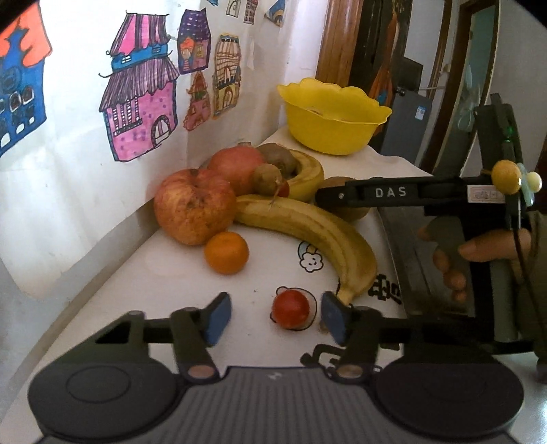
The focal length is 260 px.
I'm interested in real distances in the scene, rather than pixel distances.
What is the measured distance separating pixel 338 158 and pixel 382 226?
8.38 inches

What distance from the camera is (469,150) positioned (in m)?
1.235

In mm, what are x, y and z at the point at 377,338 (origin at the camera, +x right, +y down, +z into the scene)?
(34, 35, 75)

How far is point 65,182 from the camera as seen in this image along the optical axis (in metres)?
0.104

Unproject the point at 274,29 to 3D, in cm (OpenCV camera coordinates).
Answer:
(-0.3, -36.1, 33.4)

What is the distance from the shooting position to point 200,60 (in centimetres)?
18.6

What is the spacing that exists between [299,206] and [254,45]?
0.860ft

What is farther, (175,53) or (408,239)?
(408,239)

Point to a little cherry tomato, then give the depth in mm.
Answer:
(290, 309), 154 mm

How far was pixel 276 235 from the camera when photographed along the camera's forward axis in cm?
23.6

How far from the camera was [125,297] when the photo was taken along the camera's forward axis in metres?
0.152

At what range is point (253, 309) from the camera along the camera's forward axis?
0.168 metres

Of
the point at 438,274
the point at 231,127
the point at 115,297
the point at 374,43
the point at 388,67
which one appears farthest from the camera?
the point at 388,67

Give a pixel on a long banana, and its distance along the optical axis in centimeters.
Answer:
(317, 232), 21.1 centimeters

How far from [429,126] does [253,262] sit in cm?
251.1

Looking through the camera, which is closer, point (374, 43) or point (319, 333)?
point (319, 333)

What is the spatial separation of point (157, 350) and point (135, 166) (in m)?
0.128

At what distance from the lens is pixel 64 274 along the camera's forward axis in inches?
4.70

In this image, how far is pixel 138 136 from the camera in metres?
0.155
